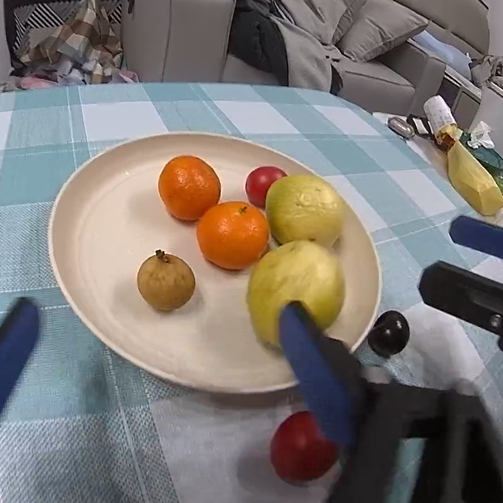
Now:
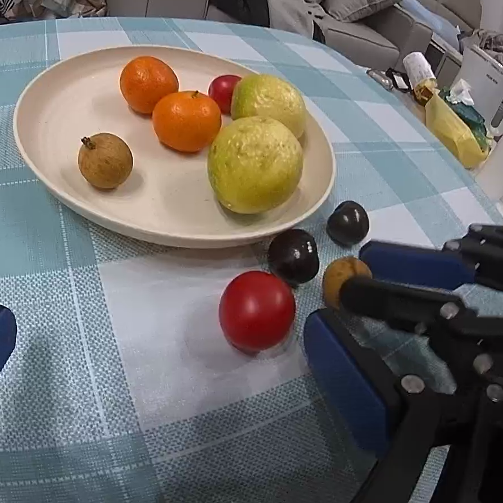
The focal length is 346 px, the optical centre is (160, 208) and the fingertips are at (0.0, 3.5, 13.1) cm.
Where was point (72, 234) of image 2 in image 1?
[123, 381]
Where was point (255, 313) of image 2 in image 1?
[303, 449]
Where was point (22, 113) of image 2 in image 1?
[57, 223]
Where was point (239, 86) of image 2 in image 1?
[277, 184]
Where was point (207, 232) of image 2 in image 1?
[258, 381]
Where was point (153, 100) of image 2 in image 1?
[197, 211]
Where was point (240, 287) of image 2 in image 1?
[290, 428]
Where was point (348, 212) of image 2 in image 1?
[390, 324]
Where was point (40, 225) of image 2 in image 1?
[86, 367]
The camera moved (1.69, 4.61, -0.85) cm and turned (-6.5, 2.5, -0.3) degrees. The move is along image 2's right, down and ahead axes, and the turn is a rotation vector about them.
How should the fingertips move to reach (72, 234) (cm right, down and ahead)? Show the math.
Match in image 1: (123, 381)
Lens distortion: too large to triangulate
Depth: about 16.2 cm
Right of the camera = (x - centre x) * depth / focal length = (72 - 160) * 16.2 / 346 = -4.1 cm
Down from the camera = (y - centre y) * depth / focal length = (234 - 208) * 16.2 / 346 = 1.2 cm
Offset = (right, down, depth) - fingertips = (-4.1, 1.2, 16.2) - (0.0, 3.5, 13.1) = (-4.1, -2.3, 3.1) cm
Would closing now pinch that exact spot? no
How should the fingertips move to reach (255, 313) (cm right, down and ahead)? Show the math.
Match in image 1: (303, 449)
Lens distortion: too large to triangulate
Depth: about 12.2 cm
Right of the camera: about 3.6 cm
Down from the camera: about 3.9 cm
Offset = (right, down, depth) - fingertips = (3.6, 3.9, 12.2) - (0.0, 3.5, 13.1) = (3.6, 0.4, -0.9) cm
Would closing now pinch that exact spot? maybe
